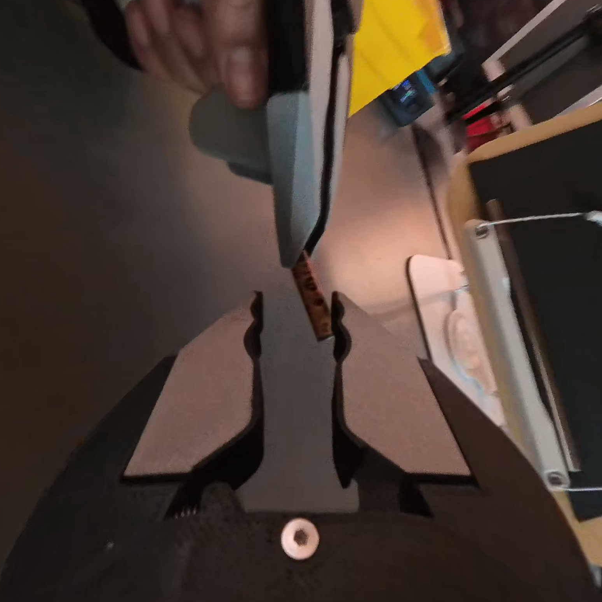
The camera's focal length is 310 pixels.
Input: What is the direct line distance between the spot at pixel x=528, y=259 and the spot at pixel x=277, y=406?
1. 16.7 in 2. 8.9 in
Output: 2.
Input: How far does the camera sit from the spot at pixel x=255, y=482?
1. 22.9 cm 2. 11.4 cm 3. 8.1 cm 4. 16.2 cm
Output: 4.
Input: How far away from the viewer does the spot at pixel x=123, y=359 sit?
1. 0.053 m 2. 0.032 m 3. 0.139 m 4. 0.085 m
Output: 3.
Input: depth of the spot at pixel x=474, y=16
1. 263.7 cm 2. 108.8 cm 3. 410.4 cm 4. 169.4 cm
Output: 4.
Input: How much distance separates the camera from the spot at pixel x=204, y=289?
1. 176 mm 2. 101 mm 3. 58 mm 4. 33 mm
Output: 1.
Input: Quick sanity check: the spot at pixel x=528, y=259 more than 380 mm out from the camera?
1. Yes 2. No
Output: 2.
